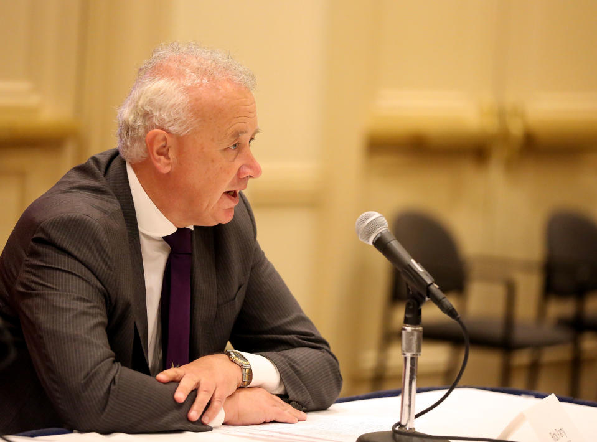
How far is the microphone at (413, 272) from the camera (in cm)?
513.0
